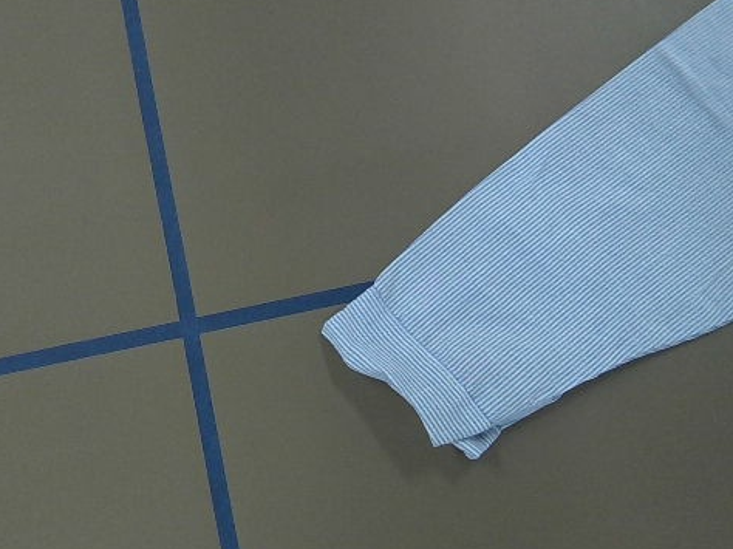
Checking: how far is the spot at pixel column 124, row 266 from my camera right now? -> 422 mm.
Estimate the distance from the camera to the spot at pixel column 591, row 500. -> 420 mm.
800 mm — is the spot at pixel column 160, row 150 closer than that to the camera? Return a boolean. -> True
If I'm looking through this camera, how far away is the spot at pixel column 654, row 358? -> 437 mm.
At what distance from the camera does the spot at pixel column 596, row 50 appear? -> 465 mm.
